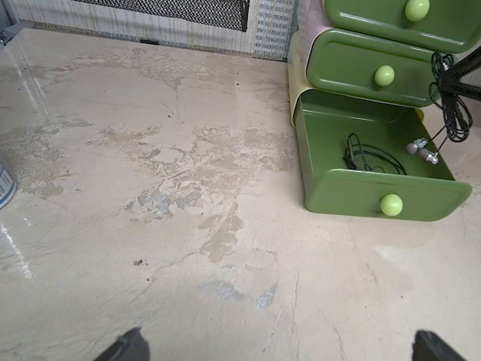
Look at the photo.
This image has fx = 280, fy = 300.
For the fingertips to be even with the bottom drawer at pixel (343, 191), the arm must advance 8.3in.
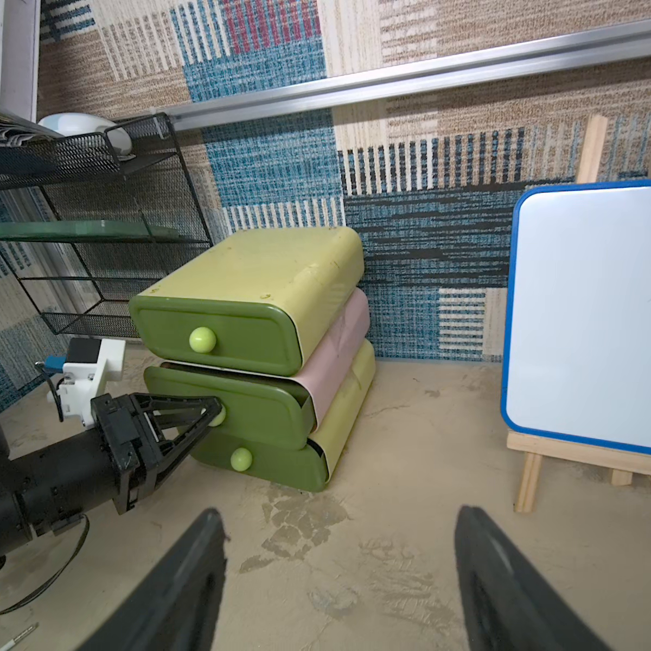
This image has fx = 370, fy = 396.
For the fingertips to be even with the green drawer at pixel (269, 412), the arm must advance 9.0in.
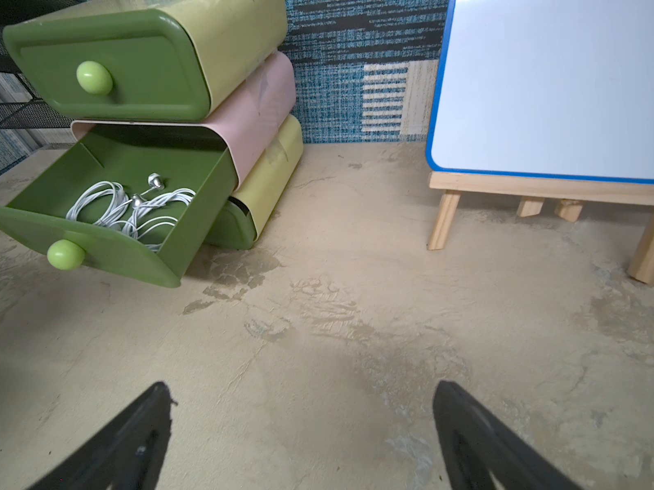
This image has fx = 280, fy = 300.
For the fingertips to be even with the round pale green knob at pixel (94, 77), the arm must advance 7.9in.
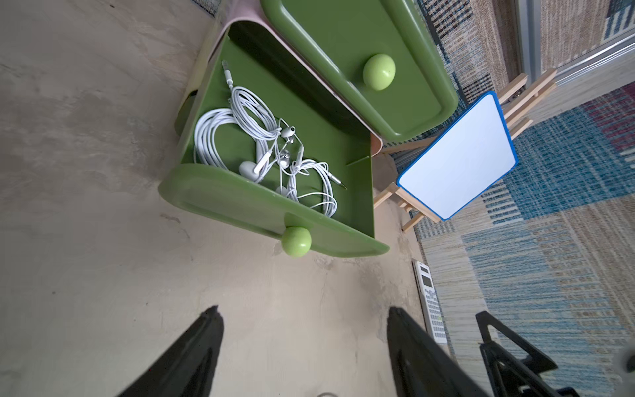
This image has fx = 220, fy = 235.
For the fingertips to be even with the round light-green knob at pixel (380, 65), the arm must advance 4.7in.
